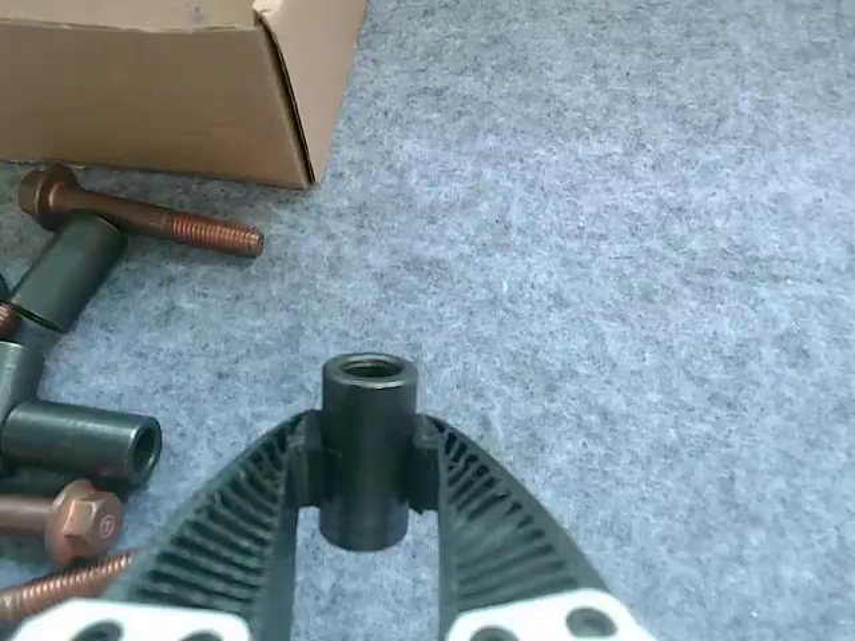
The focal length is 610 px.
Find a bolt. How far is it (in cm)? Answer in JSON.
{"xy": [78, 524], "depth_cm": 13.8}
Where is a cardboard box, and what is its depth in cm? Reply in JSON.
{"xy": [211, 87], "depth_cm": 15.4}
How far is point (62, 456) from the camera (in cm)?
14.5
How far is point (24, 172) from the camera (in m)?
0.196
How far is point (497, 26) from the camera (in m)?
0.220
